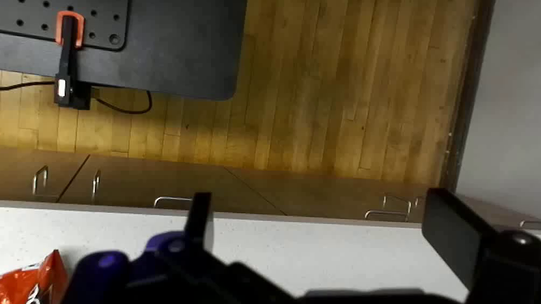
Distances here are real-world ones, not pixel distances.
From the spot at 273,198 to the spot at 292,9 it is 0.891 metres.
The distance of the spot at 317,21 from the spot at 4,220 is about 1.348 metres.
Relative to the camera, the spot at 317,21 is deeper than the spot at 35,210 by 1.077 metres.
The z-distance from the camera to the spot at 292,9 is 1.534 metres.
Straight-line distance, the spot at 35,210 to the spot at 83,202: 0.185 metres.
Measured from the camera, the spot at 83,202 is 0.684 metres away.
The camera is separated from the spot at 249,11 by 1.477 metres.
